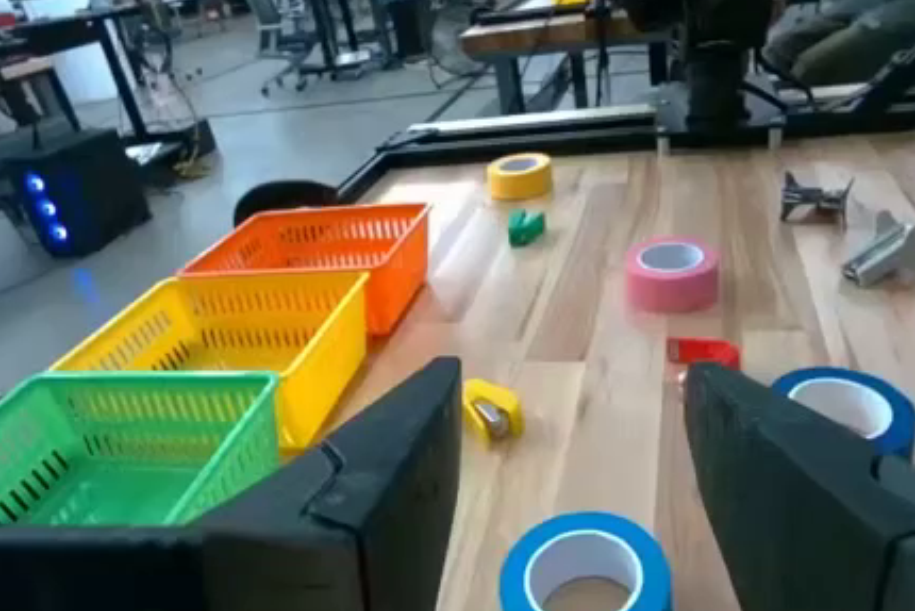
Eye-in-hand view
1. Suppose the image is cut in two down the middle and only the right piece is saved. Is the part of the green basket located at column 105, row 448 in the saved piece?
No
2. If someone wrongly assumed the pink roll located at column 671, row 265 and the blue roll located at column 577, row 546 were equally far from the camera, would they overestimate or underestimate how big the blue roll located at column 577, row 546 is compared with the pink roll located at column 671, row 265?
Overestimate
